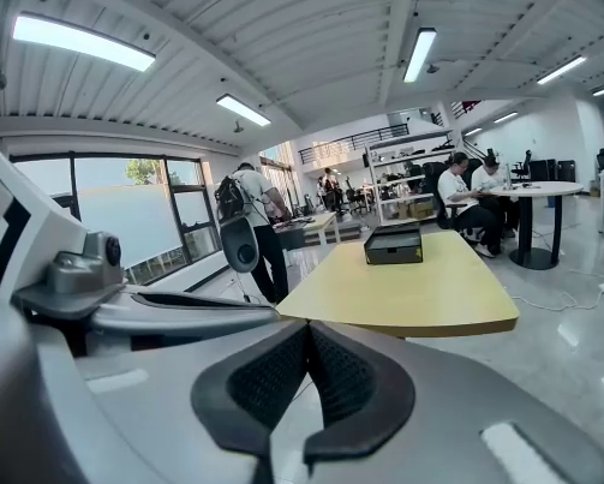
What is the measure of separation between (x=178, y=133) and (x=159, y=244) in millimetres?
3176

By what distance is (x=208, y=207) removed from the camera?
5854mm

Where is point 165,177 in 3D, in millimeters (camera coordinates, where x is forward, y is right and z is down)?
(4452, -4032, -1832)

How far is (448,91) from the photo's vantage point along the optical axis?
4.288 m

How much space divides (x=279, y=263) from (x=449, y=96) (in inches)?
329.33

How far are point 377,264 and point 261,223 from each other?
1746 mm

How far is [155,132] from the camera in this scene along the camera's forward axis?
139.89 inches

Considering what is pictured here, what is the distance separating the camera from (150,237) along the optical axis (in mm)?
4121

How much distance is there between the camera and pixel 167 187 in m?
4.540

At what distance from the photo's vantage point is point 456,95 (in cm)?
422.0

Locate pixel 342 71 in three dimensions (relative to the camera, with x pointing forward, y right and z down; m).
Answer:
(3.357, 0.968, -4.210)

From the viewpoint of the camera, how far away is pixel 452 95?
4.303m

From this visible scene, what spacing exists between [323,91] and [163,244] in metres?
6.258

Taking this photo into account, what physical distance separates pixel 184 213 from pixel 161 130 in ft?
8.156

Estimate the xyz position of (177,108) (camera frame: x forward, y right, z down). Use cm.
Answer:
(318.1, -298.8, -306.5)

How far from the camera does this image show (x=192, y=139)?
15.301 feet

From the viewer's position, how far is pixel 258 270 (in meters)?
2.847

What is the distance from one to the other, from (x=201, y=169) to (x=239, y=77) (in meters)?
3.735
